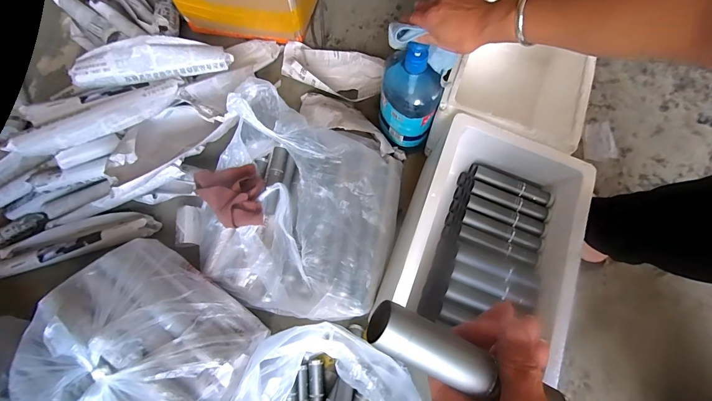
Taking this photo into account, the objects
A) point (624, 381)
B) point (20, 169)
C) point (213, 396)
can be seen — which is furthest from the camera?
point (20, 169)

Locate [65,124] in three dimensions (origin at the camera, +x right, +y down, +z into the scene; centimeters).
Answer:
(-48.1, -12.5, 58.0)

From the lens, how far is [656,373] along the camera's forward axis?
22.30 inches

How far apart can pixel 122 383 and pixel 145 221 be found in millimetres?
283

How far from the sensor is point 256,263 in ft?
1.912

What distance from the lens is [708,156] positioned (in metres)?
0.715

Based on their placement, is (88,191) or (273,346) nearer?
(273,346)

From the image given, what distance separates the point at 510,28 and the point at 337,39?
0.508 metres

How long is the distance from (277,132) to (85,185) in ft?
1.200

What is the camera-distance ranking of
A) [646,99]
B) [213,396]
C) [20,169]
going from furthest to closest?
1. [646,99]
2. [20,169]
3. [213,396]

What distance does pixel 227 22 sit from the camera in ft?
2.468

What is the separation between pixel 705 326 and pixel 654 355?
119 millimetres

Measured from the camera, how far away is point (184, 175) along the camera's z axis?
0.653 m

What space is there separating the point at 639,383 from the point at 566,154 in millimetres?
394

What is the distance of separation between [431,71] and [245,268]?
0.444 meters

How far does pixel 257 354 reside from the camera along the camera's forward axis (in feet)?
1.608

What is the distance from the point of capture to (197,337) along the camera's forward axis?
0.507 metres

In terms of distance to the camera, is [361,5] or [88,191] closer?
[88,191]

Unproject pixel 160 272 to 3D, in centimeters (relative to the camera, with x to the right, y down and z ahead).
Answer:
(-31.3, 11.5, 56.3)

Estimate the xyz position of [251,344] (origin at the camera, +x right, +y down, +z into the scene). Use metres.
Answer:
(-0.159, 0.220, 0.536)

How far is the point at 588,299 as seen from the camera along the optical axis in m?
0.601

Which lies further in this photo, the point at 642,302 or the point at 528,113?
the point at 528,113

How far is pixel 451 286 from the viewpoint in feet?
1.643
